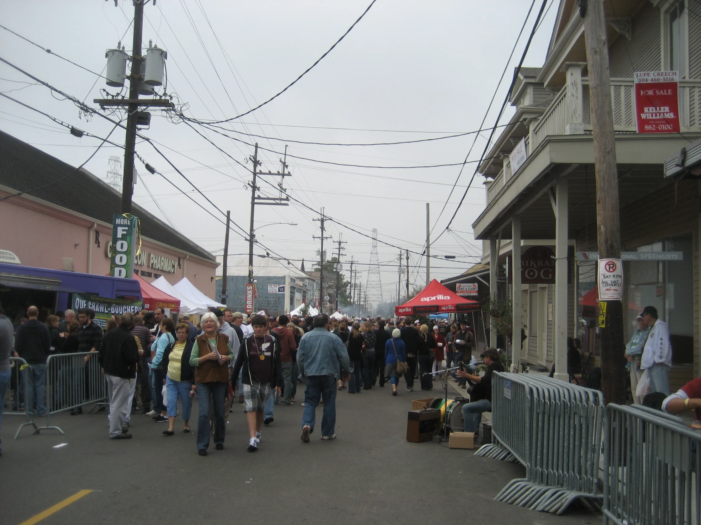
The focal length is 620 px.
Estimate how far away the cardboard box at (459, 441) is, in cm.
868.8
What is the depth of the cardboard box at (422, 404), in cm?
1011.7
